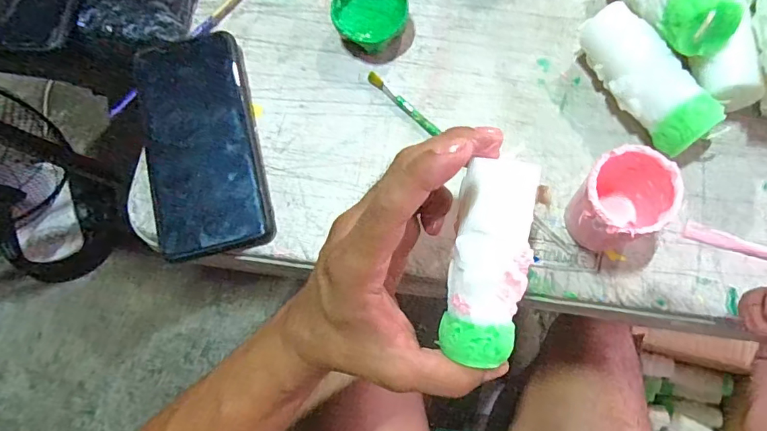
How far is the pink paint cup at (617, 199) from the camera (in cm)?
29.6
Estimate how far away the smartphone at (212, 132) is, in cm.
34.1
